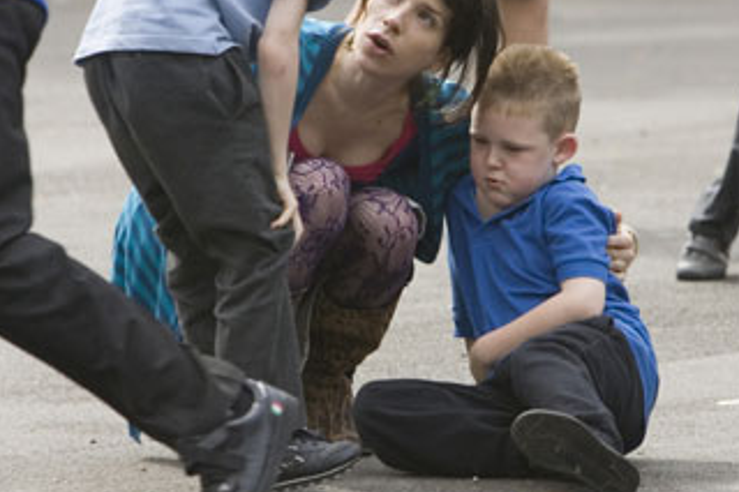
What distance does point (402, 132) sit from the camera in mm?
9889

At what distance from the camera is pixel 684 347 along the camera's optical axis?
11895 millimetres

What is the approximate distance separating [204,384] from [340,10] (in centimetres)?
1713

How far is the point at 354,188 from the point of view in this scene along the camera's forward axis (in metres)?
9.82

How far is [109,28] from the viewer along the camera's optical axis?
879cm

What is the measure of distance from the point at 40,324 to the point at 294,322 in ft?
4.43

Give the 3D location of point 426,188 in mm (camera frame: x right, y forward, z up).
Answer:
(111, 9995, 113)

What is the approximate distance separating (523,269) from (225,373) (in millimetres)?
1398

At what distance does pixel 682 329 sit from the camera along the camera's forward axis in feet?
40.4

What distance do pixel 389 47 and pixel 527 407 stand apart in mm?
724

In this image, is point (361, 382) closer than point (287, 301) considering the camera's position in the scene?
No

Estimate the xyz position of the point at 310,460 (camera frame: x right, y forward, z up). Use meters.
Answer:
(-0.10, 8.97, -0.38)

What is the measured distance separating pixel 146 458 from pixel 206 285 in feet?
2.18

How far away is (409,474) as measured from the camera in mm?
9578

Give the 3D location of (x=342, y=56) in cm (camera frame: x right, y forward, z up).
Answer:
(-5, 966, 36)

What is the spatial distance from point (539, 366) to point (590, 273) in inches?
15.3

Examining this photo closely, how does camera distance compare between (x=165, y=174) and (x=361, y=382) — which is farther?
(x=361, y=382)

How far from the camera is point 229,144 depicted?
28.6ft

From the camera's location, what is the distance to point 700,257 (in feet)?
44.7

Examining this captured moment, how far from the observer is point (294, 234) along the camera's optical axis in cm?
888

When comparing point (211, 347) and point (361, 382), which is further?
point (361, 382)
